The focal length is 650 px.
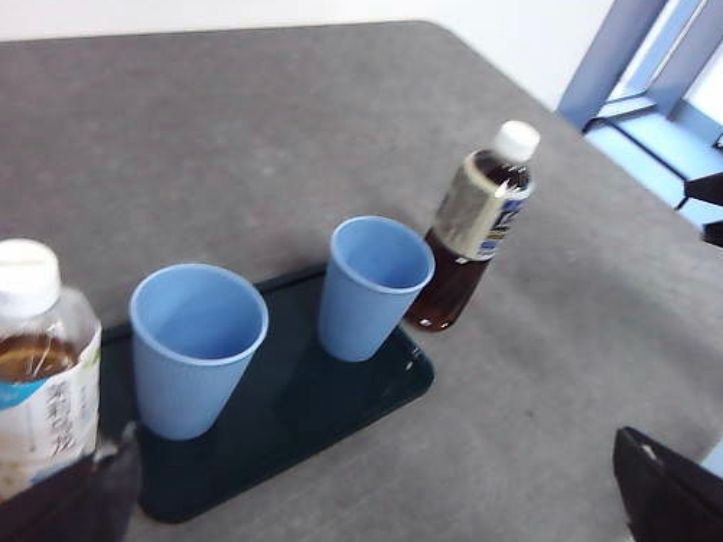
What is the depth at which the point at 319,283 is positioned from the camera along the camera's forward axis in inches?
25.24

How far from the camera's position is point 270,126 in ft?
2.651

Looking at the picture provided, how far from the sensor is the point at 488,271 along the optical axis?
2.439 ft

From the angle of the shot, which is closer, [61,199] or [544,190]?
[61,199]

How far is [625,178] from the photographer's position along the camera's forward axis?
1.019 meters

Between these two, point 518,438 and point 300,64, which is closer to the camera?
point 518,438

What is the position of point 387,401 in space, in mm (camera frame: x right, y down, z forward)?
(23, 113, 563)

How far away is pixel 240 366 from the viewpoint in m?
0.420

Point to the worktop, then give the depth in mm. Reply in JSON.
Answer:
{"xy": [269, 120], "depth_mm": 817}

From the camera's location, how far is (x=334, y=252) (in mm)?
514

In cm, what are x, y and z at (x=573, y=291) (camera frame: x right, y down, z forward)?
(25.0, 2.5, 76.6)

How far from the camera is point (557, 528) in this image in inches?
20.81

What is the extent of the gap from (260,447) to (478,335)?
0.267 metres

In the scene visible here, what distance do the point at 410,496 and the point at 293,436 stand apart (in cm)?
10.3

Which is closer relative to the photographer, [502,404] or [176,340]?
[176,340]

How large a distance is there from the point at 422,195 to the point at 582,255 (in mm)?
219

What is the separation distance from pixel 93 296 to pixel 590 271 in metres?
0.569

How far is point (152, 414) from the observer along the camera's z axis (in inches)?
18.04
